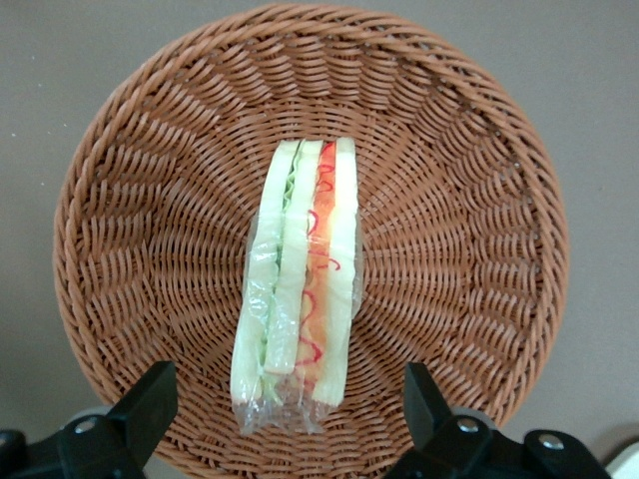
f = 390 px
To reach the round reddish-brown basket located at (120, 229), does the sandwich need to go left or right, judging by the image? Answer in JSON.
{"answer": "left"}
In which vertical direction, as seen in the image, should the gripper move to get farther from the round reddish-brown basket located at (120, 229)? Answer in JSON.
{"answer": "down"}
